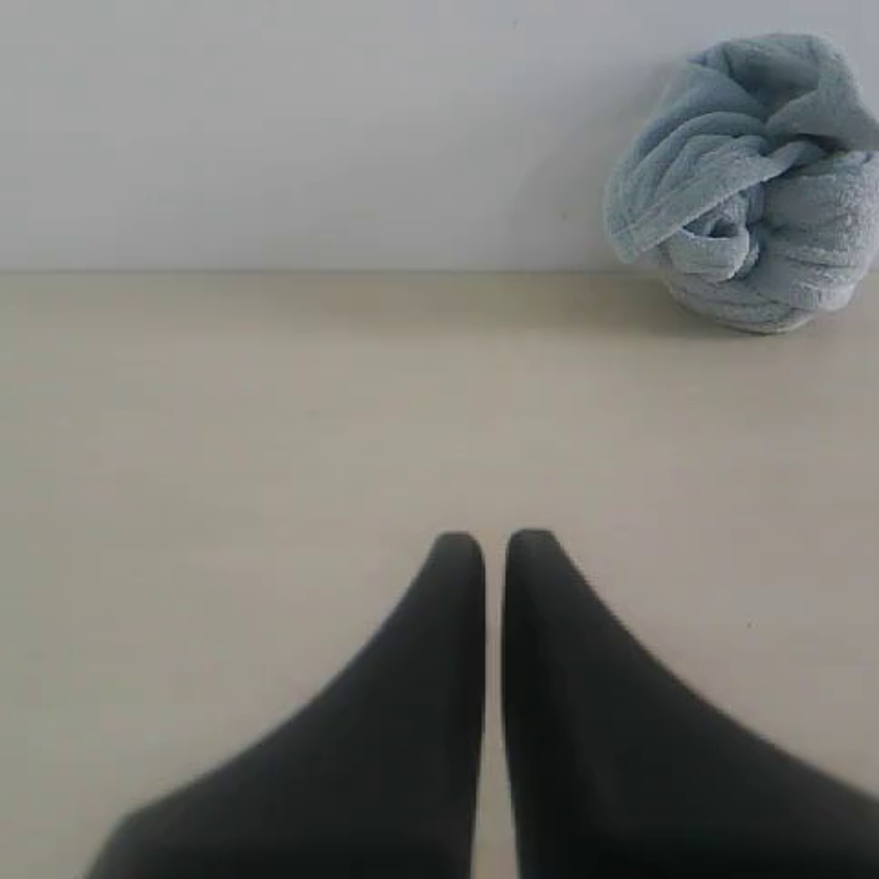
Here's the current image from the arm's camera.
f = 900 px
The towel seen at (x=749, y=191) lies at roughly 54.4 cm from the camera.
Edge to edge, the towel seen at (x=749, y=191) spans 15.6 cm.
